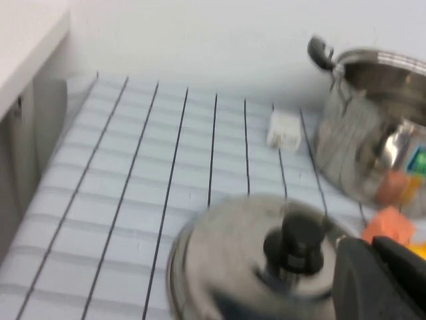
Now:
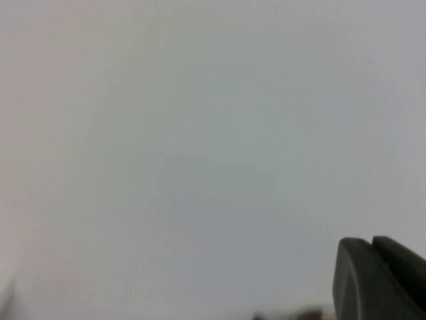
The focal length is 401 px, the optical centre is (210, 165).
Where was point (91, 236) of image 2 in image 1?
out of view
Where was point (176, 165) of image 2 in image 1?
out of view
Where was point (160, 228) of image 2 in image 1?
out of view
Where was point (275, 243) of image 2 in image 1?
out of view
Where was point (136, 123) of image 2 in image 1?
out of view
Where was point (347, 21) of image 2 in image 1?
out of view
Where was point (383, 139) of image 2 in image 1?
out of view
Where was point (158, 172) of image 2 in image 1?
out of view
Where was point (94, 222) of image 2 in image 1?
out of view
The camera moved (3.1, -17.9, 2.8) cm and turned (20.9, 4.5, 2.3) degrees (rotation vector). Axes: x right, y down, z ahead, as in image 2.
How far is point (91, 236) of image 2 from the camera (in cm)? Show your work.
In image 1: out of view, so can't triangulate
Depth by eye ~ 60.6 cm
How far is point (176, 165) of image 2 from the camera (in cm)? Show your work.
In image 1: out of view, so can't triangulate
Depth by eye ~ 58.8 cm
